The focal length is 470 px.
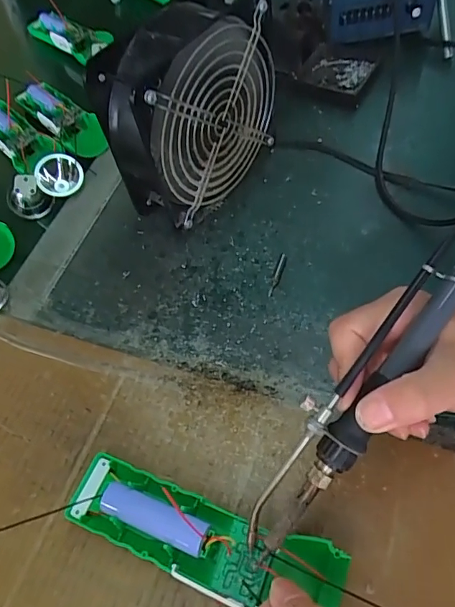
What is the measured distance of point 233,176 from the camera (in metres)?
0.41

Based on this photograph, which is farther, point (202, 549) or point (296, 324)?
point (296, 324)

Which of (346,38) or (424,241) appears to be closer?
(424,241)

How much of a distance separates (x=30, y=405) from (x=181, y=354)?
111 millimetres

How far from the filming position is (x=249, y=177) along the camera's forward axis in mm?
417

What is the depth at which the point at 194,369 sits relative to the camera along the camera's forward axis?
337mm

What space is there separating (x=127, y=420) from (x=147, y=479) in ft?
0.16

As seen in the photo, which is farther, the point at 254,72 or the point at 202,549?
the point at 254,72

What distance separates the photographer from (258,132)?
15.42 inches

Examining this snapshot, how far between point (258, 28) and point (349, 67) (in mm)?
170

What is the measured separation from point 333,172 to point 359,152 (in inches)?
1.20

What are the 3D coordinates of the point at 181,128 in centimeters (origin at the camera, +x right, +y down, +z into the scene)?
(-3.1, -12.0, 32.2)

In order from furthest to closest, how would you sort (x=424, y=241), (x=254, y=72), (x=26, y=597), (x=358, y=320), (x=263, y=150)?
(x=263, y=150) > (x=424, y=241) > (x=254, y=72) > (x=26, y=597) > (x=358, y=320)

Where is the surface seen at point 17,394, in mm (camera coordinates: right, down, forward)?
(-149, 65, 333)

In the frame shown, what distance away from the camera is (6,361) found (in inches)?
13.59

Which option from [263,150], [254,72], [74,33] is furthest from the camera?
[74,33]

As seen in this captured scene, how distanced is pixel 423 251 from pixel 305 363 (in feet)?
0.44

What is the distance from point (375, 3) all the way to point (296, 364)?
0.32 meters

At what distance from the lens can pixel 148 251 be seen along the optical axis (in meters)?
0.40

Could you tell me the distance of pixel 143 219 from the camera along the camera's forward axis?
0.41 meters

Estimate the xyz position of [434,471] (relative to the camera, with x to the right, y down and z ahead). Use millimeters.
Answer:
(125, 101, 282)

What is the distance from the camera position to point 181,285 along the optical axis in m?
0.38

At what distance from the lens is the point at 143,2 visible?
1.716 ft
